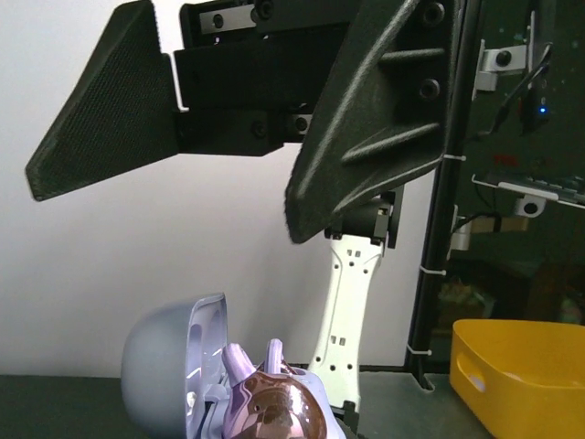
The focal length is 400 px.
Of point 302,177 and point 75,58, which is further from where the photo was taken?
point 75,58

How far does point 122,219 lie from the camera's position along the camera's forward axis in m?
0.664

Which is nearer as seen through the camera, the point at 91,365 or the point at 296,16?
the point at 296,16

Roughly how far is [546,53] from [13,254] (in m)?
0.827

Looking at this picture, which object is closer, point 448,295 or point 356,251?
point 356,251

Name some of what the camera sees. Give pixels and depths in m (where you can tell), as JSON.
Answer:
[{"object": "shiny purple-pink earbud", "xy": [278, 412]}, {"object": "yellow bin", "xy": [556, 375], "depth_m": 0.781}, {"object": "raised lid", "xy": [170, 370]}]

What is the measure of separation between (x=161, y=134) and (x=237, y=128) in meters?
0.036

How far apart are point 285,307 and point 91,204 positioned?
0.385 metres

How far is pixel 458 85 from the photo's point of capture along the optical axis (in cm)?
67.5

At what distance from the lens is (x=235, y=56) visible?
0.169 meters

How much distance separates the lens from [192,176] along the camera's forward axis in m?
0.667

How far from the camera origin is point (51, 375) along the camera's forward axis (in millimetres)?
654

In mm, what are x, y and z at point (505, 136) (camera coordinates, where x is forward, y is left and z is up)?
(713, -370, 144)

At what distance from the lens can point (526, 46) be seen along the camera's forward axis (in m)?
0.628

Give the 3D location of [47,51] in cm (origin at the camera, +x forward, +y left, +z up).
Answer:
(60.0, 38.6, 26.4)

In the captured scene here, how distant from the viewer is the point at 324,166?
0.092 meters

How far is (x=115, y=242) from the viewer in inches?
26.35

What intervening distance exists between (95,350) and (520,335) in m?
0.793
